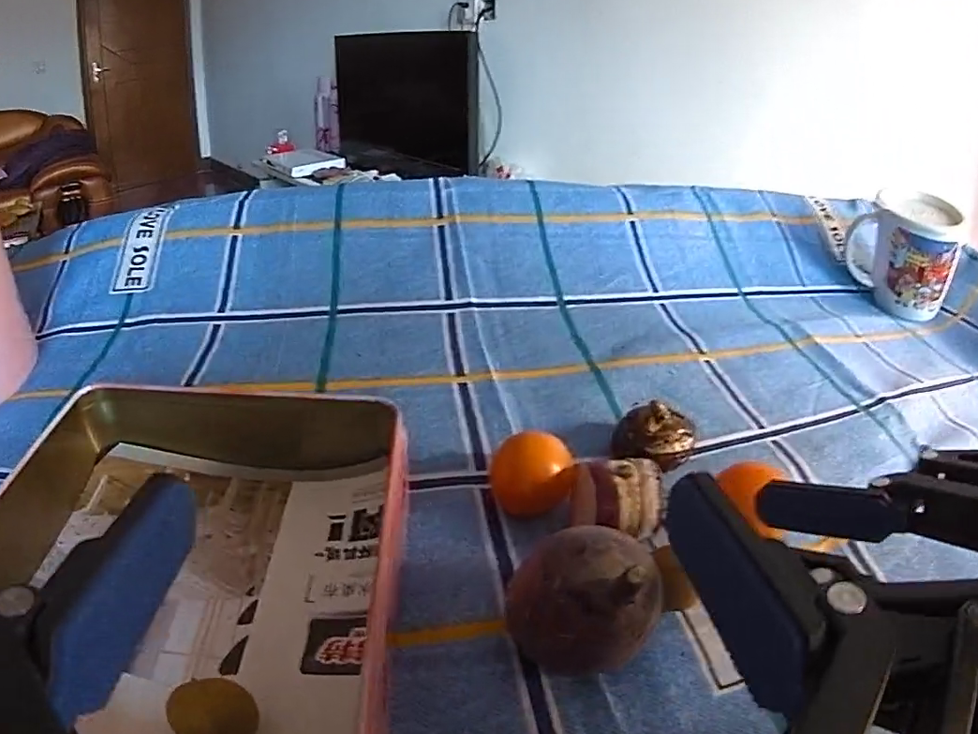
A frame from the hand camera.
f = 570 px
The orange at (530, 483) is approximately 1.3 inches in width.
The orange at (530, 483) sits 8.5 inches from the camera.
In the comparison between the large dark brown round fruit at (587, 592) and the printed mug, the closer to the camera is the large dark brown round fruit.
